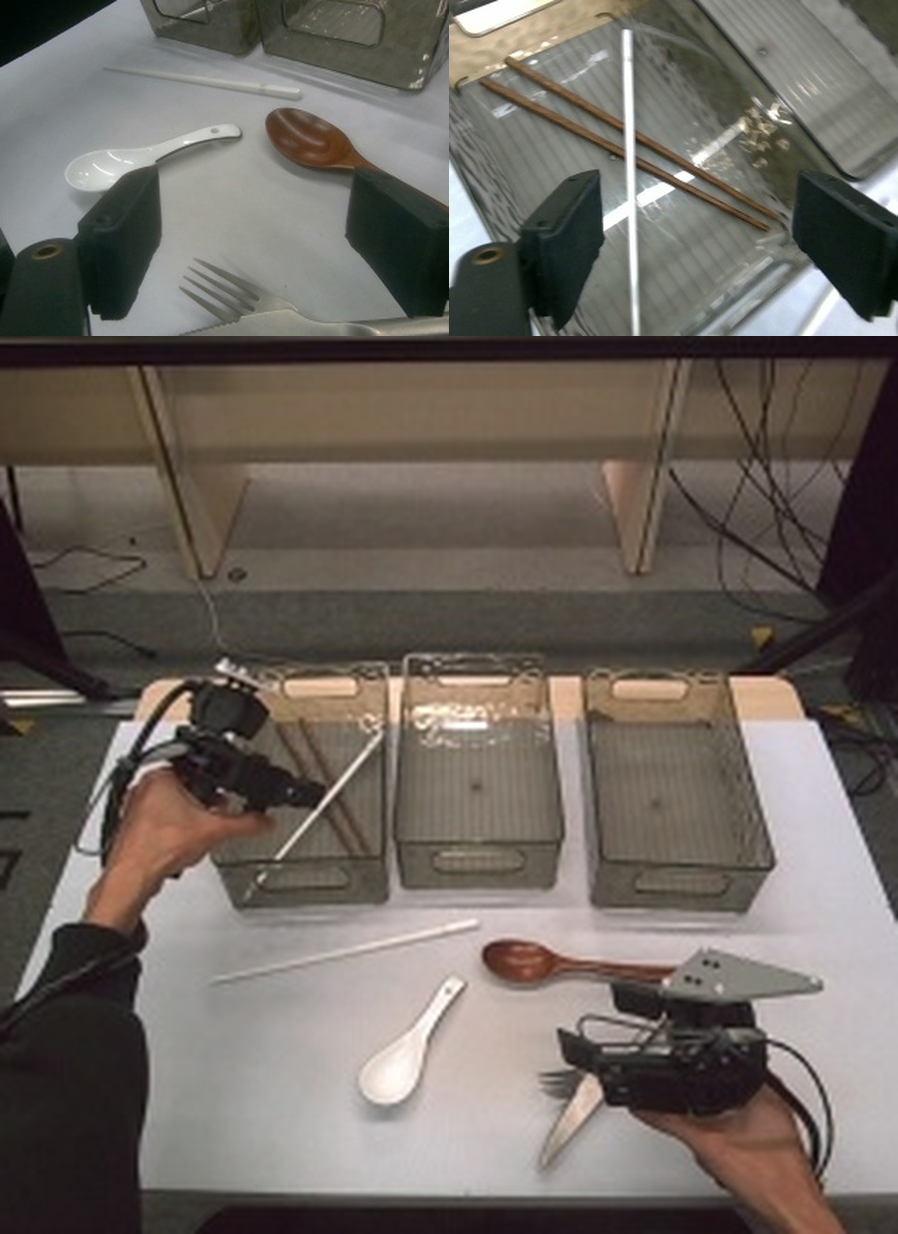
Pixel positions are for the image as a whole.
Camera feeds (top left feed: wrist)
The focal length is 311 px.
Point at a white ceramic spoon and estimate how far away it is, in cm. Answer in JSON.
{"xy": [140, 157], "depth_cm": 23.8}
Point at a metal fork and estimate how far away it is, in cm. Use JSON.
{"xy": [231, 293], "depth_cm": 16.7}
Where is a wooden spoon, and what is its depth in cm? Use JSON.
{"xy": [313, 141], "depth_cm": 20.1}
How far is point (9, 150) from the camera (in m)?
0.304
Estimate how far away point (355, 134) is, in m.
0.218
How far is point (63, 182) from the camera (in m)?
0.257
